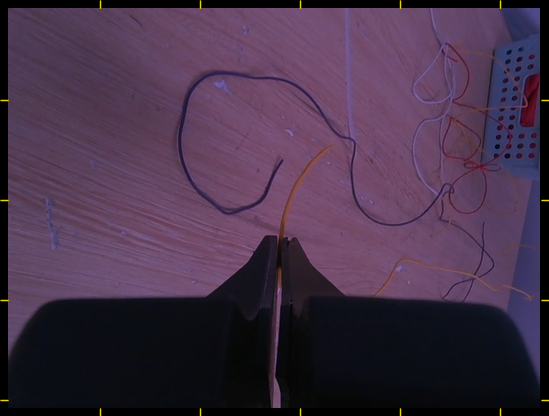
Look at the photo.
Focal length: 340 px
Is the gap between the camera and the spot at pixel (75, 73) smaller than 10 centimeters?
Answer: No.
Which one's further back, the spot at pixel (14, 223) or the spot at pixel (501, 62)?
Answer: The spot at pixel (501, 62).
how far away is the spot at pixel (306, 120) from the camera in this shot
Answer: 27.3 centimeters.
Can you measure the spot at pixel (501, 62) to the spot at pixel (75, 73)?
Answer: 60.4 centimeters.
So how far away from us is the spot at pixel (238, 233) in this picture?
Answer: 24.1 centimeters.
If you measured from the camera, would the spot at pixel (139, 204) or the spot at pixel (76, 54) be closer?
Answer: The spot at pixel (76, 54).
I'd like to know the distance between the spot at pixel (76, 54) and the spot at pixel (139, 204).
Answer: 8.0 centimeters.
